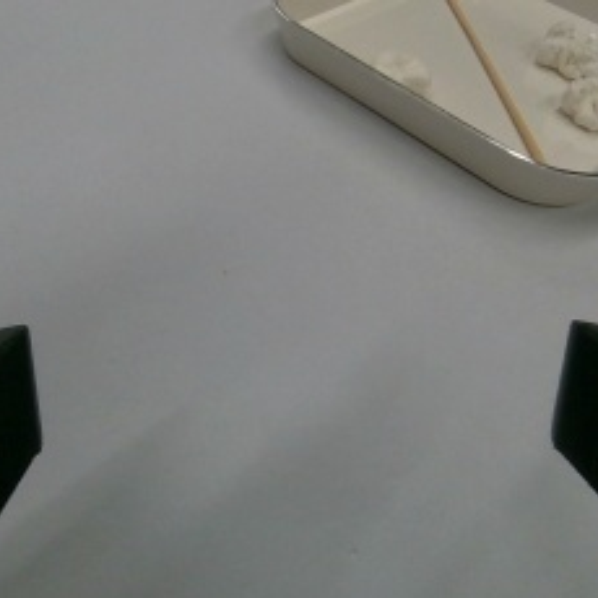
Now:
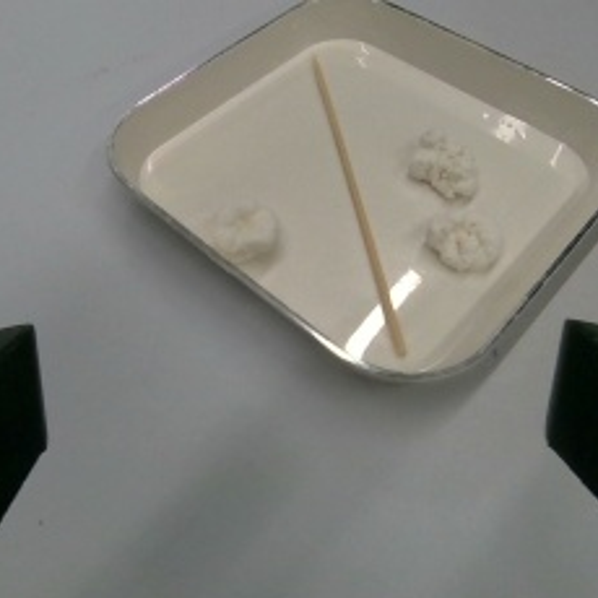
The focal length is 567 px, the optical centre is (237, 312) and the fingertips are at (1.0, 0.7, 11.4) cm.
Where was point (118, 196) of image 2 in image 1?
[274, 53]
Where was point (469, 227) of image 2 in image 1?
out of view
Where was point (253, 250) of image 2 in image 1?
[412, 83]
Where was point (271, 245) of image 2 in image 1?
[427, 82]
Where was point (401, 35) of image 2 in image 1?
out of view
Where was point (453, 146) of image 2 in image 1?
[581, 36]
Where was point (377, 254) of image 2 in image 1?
[514, 107]
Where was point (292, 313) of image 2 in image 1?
[456, 119]
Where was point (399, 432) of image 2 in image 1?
[549, 240]
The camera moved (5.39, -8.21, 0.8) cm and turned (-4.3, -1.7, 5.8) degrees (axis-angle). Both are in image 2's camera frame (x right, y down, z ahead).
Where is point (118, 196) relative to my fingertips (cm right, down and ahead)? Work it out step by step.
In image 1: (274, 53)
Lens distortion: small
Corrected for the turn = (274, 53) rotated by (4.3, 1.7, -5.8) degrees = (263, -4)
Parallax in y = -4 - 196 = -200 px
Pixels from centre = -4 - 312 = -316 px
Depth = (focal length * move down - pixels from centre * move ahead) / parallax = (567 * (-8.21) - (-316) * 0.8) / (-200) = (-4655.07 - (-252.8)) / (-200) = -4402.27 / (-200) = 22.0 cm
Right of the camera = (x - centre x) * depth / focal length = (118 - 237) * 22.0 / 567 = -4.6 cm
Down from the camera = (y - centre y) * depth / focal length = (196 - 312) * 22.0 / 567 = -4.5 cm
Offset = (right, down, depth) - fingertips = (-4.6, -4.5, 22.0) - (1.0, 0.7, 11.4) = (-5.6, -5.2, 10.6) cm
Would the fingertips close on that exact spot? no
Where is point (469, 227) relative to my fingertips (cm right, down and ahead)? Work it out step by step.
In image 1: out of view, so can't triangulate
Estimated depth: about 18.8 cm
Right of the camera = (x - centre x) * depth / focal length = (469 - 237) * 18.8 / 567 = 7.7 cm
Down from the camera = (y - centre y) * depth / focal length = (227 - 312) * 18.8 / 567 = -2.8 cm
Offset = (right, down, depth) - fingertips = (7.7, -2.8, 18.8) - (1.0, 0.7, 11.4) = (6.7, -3.5, 7.4) cm
Would the fingertips close on that exact spot? no
